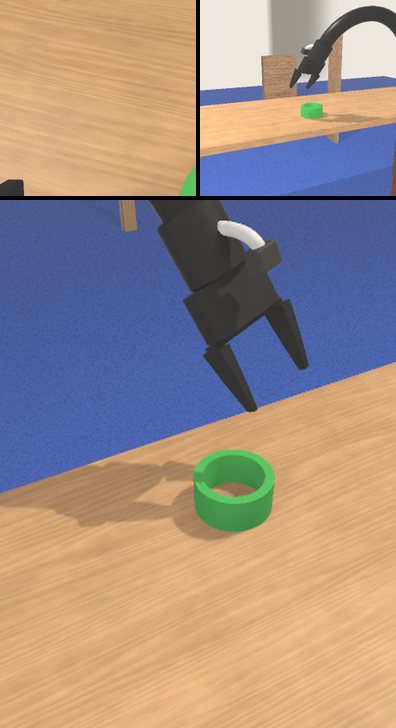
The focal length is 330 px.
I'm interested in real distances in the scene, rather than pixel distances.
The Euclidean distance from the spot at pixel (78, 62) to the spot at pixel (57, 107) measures 2.0 inches.
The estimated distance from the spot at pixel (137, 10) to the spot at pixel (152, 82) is 3.3 inches.
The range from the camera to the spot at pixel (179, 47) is 12.5 inches.
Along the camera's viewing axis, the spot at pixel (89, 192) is 10.9 inches out.
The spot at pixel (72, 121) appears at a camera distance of 12.1 inches.
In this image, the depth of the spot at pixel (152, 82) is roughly 12.1 inches.
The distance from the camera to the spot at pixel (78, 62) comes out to 13.0 inches.
